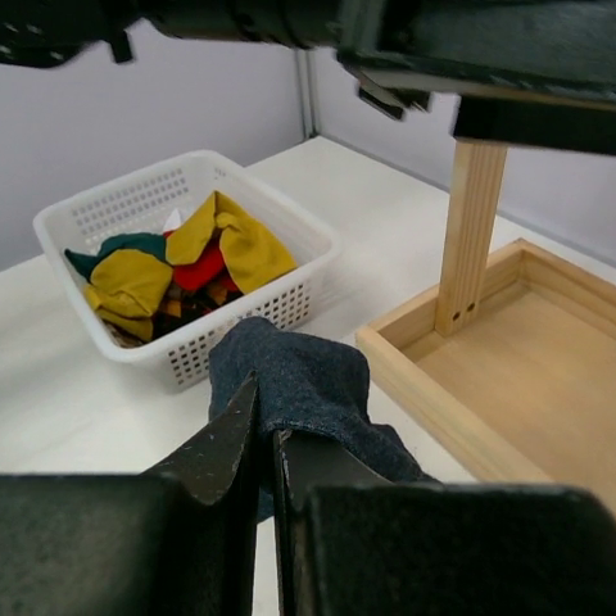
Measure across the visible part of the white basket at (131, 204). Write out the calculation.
Actual size ≈ 26.5 cm
Opposite edges: (80, 317), (290, 200)
Size in the image = √((290 - 80)² + (317 - 200)²) = 240 px
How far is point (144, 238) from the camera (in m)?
0.655
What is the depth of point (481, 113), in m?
0.212
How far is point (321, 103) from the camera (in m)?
0.954
